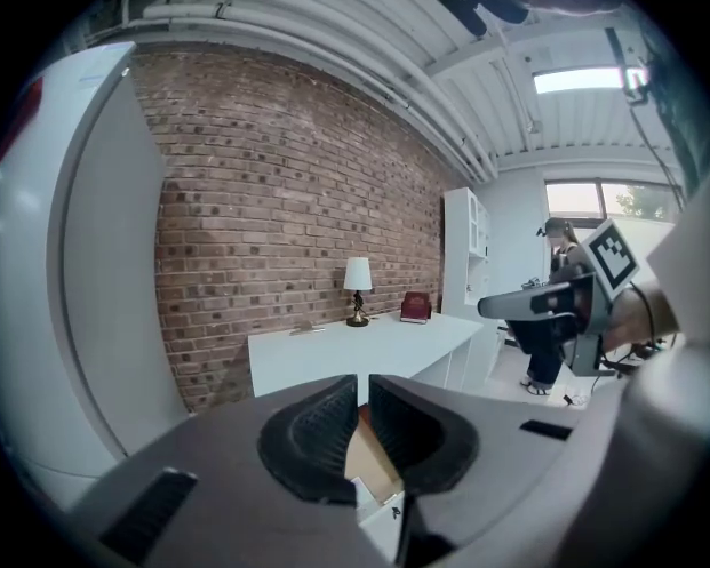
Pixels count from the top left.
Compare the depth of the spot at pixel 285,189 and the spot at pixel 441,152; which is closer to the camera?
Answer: The spot at pixel 285,189.
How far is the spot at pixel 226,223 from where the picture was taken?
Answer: About 65 centimetres.
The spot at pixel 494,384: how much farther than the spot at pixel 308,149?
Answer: About 40 centimetres.
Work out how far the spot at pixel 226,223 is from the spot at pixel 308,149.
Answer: About 60 centimetres.
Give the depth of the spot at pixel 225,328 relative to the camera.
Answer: About 68 centimetres.
